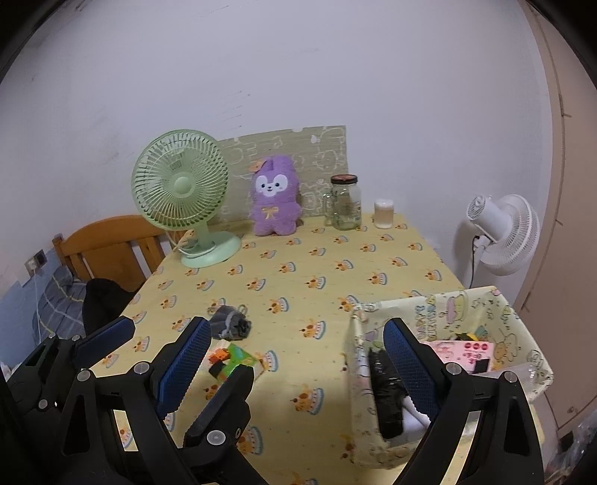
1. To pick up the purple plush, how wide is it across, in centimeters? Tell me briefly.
I'd say 12.4 centimetres.
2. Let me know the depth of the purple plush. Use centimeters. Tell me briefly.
Depth: 58.6 centimetres.
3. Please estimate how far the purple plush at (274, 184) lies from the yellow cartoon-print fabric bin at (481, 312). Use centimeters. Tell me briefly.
Estimated: 54.0 centimetres.
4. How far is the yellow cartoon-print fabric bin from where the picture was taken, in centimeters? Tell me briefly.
Depth: 21.8 centimetres.
